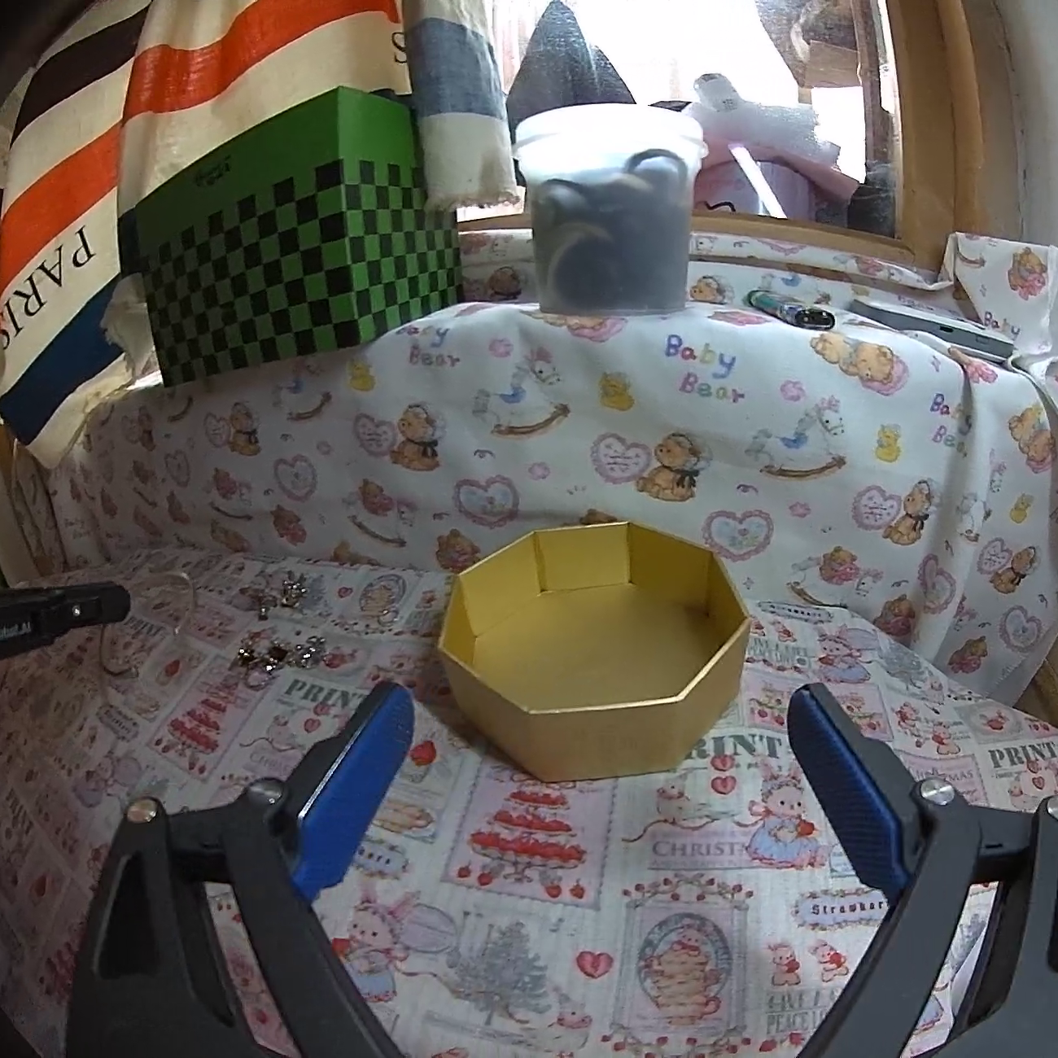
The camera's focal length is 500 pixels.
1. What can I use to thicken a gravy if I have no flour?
Cornstarch mixed with cold water.
2. What's the camera's distance to the yellow octagonal box at (598, 644)?
23.2 cm
3. How wide is the yellow octagonal box at (598, 644), for grasping purposes?
11.5 cm
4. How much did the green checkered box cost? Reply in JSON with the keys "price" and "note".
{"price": null, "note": "The photo doesn't show what the box cost, so I can't tell."}
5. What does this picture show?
A gripper with blue pads reaches toward an open gold octagonal box on a surface covered with patterned cloth.
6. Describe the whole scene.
An open gold eight-sided box sits on a cloth printed with cakes, hearts and animals, with the dark jaws of a gripper in front of it and some small shiny pieces to the left. Behind it, a ledge draped in teddy bear fabric holds a green and black checkered box and a translucent tub with dark things inside. A bright window is at the back, and a striped cloth hangs at the upper left.
